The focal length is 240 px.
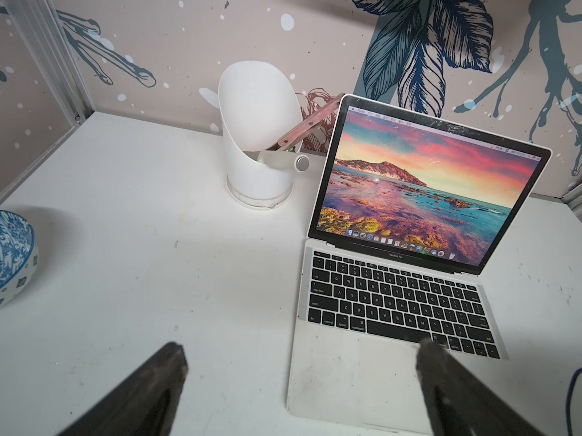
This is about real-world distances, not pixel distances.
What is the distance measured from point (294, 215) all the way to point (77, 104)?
48.8cm

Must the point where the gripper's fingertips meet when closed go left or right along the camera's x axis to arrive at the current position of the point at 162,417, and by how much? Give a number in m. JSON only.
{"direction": "left", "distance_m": 0.048}

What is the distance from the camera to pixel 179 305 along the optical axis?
31.4 cm

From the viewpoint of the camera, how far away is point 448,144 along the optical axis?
1.045 feet

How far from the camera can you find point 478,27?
0.39 m

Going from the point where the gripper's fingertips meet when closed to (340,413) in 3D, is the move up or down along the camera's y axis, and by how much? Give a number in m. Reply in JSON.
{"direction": "down", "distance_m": 0.153}

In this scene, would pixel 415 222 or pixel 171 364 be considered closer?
pixel 171 364

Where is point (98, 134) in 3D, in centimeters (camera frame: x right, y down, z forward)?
(-35.0, -14.3, 46.3)

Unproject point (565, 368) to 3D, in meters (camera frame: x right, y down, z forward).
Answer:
(0.401, 0.205, 0.340)

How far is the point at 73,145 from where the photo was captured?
44.0 cm

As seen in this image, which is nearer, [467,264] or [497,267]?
[467,264]

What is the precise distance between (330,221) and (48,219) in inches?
15.44

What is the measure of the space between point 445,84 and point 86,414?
59.5 centimetres

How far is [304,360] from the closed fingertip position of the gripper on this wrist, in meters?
0.23

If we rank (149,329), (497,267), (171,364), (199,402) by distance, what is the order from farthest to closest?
(497,267) > (149,329) > (199,402) > (171,364)

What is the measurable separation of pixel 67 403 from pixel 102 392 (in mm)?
28

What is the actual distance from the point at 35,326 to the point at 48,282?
4.8cm

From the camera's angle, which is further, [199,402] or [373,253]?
[373,253]

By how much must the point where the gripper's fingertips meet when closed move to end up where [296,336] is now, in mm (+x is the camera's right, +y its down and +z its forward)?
(3, 90, 214)

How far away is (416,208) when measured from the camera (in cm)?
36.0

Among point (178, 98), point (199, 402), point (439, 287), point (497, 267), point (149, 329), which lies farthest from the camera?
point (178, 98)

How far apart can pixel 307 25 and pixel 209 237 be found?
36.9cm

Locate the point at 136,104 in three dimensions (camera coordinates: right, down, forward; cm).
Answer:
(-32.1, -22.4, 52.8)

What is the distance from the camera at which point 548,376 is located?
0.33 m

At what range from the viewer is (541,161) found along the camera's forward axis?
1.049ft

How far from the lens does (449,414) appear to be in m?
0.08

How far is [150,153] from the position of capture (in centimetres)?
45.7
